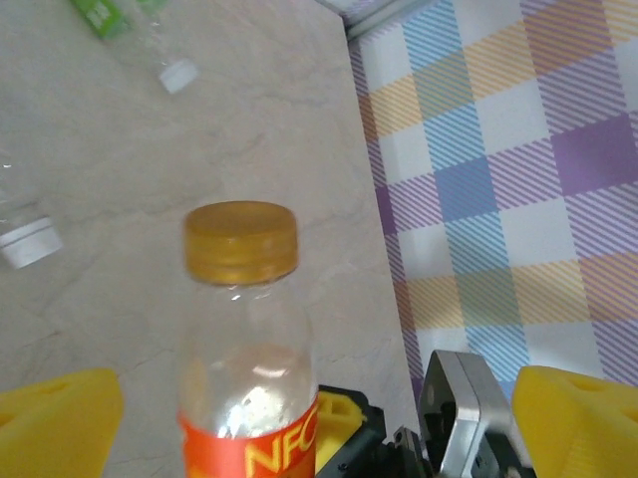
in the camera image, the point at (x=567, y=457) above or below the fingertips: below
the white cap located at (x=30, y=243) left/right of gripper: left
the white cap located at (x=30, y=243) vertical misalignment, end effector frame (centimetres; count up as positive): -3
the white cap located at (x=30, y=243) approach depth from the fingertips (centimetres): 14
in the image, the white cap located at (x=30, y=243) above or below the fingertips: above
